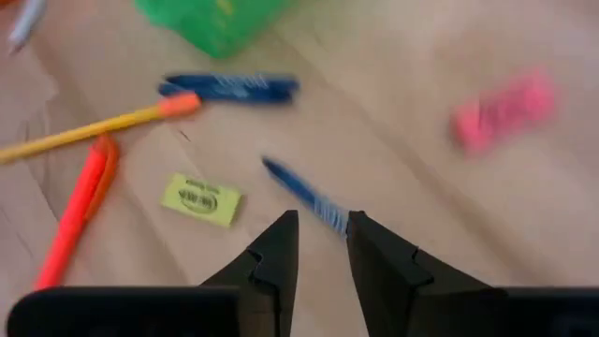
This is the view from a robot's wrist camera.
Okay, how far behind the surface at column 478, row 271 does the surface at column 23, row 113 sit?
A: 7.7 centimetres
B: 11.5 centimetres
A
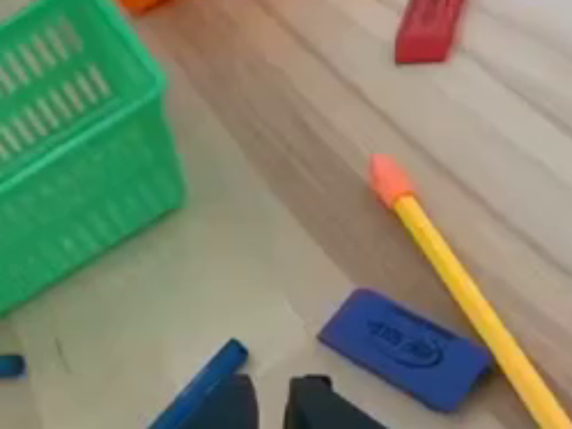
Okay, how far behind the surface at column 350, row 363 does the surface at column 439, row 127 sit?
A: 3.6 centimetres
B: 5.4 centimetres
B
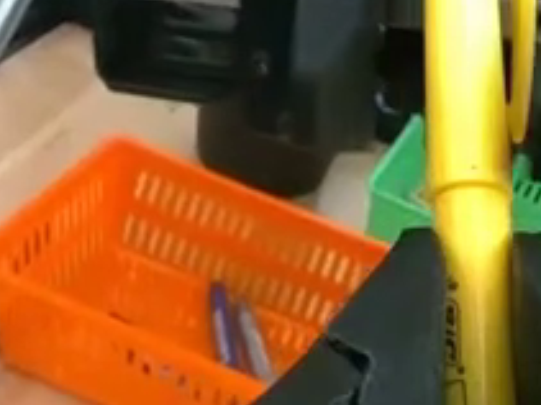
Okay, how far behind the surface at column 442, row 285 does the surface at column 44, row 403 sit?
A: 26.3 centimetres
B: 4.4 centimetres
C: 14.5 centimetres
D: 7.9 centimetres
A
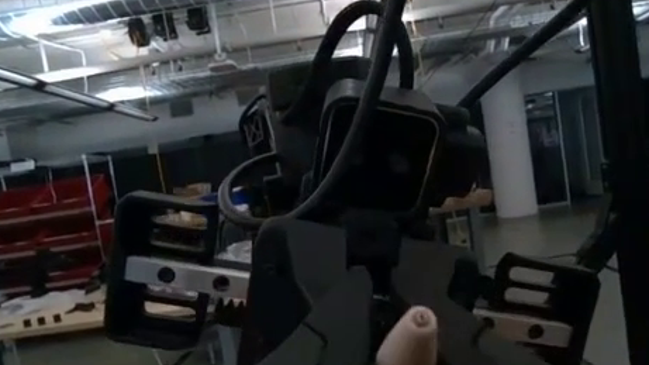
Okay, how far behind the surface at column 256, row 286 does the surface at column 193, row 157 sit?
A: 259.0 centimetres
B: 479.9 centimetres
C: 139.8 centimetres
B
